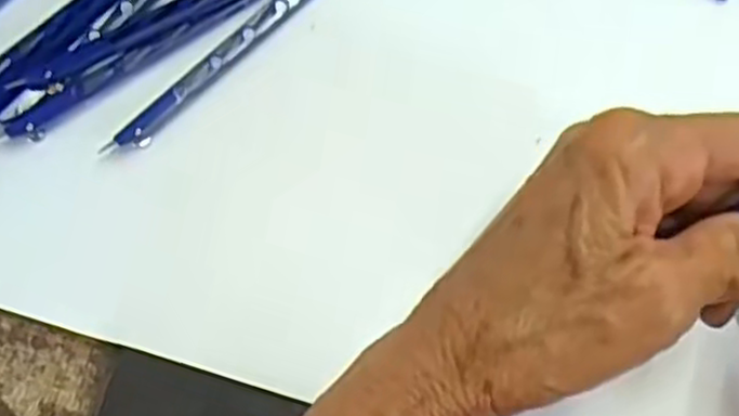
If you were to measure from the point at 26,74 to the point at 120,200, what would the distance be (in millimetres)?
54

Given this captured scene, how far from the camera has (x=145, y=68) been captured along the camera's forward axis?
28.4 centimetres

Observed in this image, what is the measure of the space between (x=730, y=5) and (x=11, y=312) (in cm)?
27.8

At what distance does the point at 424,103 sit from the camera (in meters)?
0.302

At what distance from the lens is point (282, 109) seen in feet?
0.973

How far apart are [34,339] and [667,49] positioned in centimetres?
24.5

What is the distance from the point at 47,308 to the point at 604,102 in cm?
20.8

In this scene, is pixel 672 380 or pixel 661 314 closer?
pixel 661 314

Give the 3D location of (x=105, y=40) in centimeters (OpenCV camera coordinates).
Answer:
(-9.3, -5.9, 28.6)

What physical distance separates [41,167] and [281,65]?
9.2 cm

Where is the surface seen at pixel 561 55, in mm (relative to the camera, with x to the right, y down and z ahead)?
(69, -55, 303)

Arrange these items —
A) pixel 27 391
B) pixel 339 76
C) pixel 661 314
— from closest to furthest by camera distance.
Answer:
pixel 661 314
pixel 27 391
pixel 339 76

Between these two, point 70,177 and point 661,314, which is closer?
point 661,314

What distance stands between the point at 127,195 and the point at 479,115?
0.129 meters

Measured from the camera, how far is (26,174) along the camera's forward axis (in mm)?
277

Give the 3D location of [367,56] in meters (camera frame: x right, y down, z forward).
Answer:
(-0.001, -0.055, 0.302)

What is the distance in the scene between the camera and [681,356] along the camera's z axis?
0.274 metres

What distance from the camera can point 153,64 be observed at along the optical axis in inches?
11.23

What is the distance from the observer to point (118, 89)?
0.282m

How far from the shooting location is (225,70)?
0.292 metres

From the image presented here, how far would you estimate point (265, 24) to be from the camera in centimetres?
29.6

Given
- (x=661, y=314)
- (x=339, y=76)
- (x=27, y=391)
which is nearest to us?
(x=661, y=314)

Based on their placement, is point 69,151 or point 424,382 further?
point 69,151
